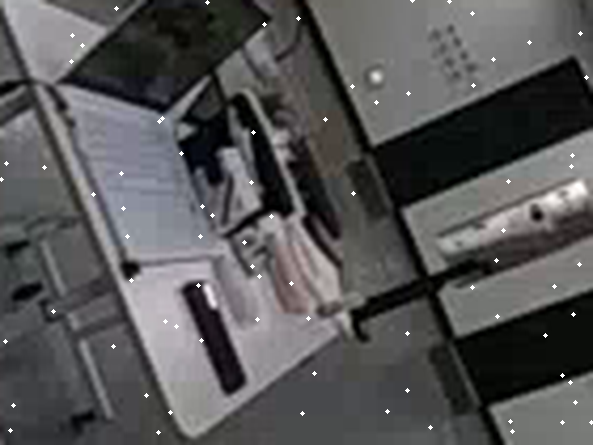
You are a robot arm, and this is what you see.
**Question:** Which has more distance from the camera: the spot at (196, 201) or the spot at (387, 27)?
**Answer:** spot at (387, 27)

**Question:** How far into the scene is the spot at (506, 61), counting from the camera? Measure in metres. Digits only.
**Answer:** 9.82

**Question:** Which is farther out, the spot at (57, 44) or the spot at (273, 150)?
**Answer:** spot at (273, 150)

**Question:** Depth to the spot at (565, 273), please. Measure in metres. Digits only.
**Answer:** 9.87

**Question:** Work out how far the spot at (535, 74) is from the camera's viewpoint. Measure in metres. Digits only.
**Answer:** 9.80

